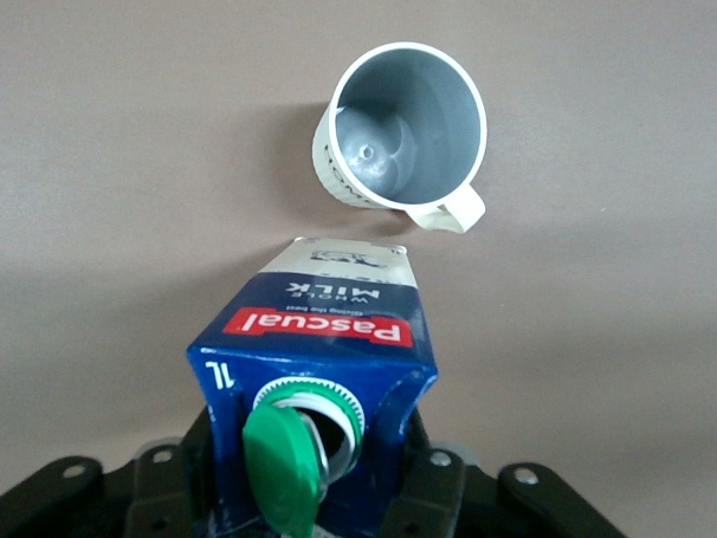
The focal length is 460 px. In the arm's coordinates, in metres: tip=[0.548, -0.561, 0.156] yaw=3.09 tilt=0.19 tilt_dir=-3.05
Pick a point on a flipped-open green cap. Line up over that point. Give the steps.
Flipped-open green cap: pixel (282, 455)
Where the gripper would land: (313, 432)
Offset right in the picture ~ -0.013 m
Offset up in the picture ~ 0.017 m, after correcting for the viewing angle (in raw pixels, the point is below the landing spot)
Picture right, in the arm's axes = (cos(yaw), sin(yaw)) = (cos(3.09), sin(3.09)) = (-0.999, 0.052)
Picture up, in the arm's axes = (-sin(yaw), cos(yaw)) = (-0.052, -0.999)
Move = offset right * picture right + offset up * picture up = -0.013 * (-0.999, 0.052) + 0.017 * (-0.052, -0.999) = (0.012, -0.018) m
Target = tip + move = (0.548, -0.561) + (0.012, -0.018) = (0.560, -0.579) m
Distance to move = sqrt(0.012**2 + (-0.018)**2) = 0.022 m
Lined up already (within 0.02 m)? 0.022 >= 0.02, so no
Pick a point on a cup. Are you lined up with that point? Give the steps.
Cup: pixel (400, 135)
Where the gripper would land: (313, 432)
Offset right in the picture ~ 0.084 m
Offset up in the picture ~ 0.139 m
Picture right, in the arm's axes = (cos(yaw), sin(yaw)) = (cos(3.09), sin(3.09)) = (-0.999, 0.052)
Picture up, in the arm's axes = (-sin(yaw), cos(yaw)) = (-0.052, -0.999)
Move = offset right * picture right + offset up * picture up = 0.084 * (-0.999, 0.052) + 0.139 * (-0.052, -0.999) = (-0.091, -0.134) m
Target = tip + move = (0.548, -0.561) + (-0.091, -0.134) = (0.457, -0.695) m
Distance to move = sqrt((-0.091)**2 + (-0.134)**2) = 0.162 m
Lined up (within 0.02 m)? 0.162 >= 0.02, so no
